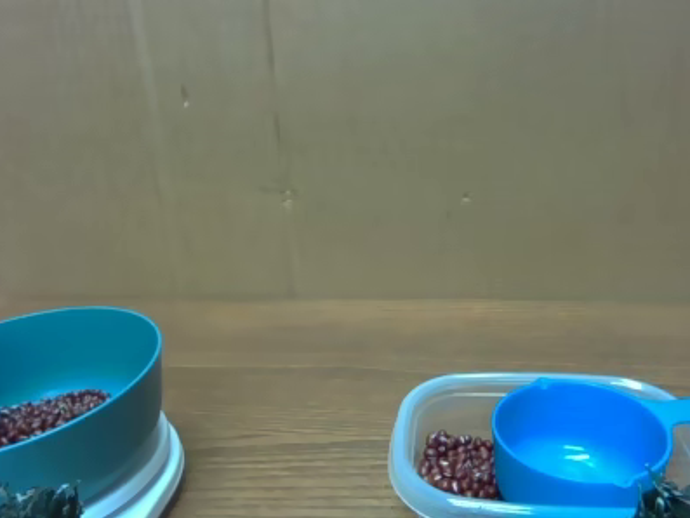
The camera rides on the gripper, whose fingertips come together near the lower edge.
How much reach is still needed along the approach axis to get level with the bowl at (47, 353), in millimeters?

279 mm.

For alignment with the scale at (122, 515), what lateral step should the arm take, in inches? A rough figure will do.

Left: 5 in.

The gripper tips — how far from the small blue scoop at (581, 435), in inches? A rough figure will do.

11 in.

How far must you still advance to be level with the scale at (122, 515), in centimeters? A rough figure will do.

17 cm.

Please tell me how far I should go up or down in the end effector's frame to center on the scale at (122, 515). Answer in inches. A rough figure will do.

Down: 7 in.

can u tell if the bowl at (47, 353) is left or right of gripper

Left.

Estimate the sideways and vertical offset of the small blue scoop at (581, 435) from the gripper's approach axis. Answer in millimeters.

Right: 129 mm / down: 132 mm.

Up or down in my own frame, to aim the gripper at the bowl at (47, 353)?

Down.

